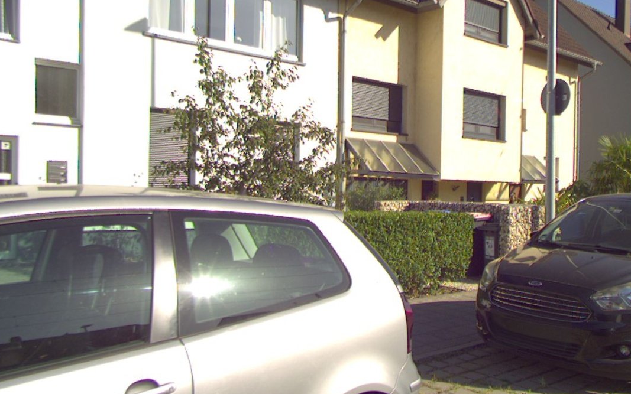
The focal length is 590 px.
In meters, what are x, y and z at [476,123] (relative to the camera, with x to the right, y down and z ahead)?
(4.67, -2.04, 16.70)

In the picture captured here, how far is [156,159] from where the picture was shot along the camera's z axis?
12.0 m

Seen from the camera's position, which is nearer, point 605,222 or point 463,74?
point 605,222

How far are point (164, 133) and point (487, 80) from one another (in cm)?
946

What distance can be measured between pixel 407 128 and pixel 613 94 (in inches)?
603

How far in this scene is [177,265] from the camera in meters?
3.35

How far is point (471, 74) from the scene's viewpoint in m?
16.2

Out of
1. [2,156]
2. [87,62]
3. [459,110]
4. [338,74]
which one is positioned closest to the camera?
[2,156]

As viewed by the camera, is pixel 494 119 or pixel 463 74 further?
pixel 494 119

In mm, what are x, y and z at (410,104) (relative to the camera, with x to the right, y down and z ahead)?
(2667, -2460, 16192)

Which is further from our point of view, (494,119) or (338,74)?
(494,119)

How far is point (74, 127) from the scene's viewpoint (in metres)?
11.0

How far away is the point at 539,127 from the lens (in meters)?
20.0

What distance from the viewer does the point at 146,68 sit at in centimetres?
1167

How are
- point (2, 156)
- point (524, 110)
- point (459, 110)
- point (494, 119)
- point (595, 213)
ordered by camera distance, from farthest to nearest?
point (524, 110)
point (494, 119)
point (459, 110)
point (2, 156)
point (595, 213)

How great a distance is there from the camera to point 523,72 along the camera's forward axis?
1768 cm

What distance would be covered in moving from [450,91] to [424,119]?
3.28 feet

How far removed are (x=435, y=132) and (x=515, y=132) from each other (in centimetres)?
336

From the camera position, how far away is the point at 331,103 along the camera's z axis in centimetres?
1442

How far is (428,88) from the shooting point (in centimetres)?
1596

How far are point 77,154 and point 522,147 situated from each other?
12.7 meters

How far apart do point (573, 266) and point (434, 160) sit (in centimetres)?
1122

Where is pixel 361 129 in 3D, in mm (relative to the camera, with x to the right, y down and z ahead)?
(1197, -1679, 15046)
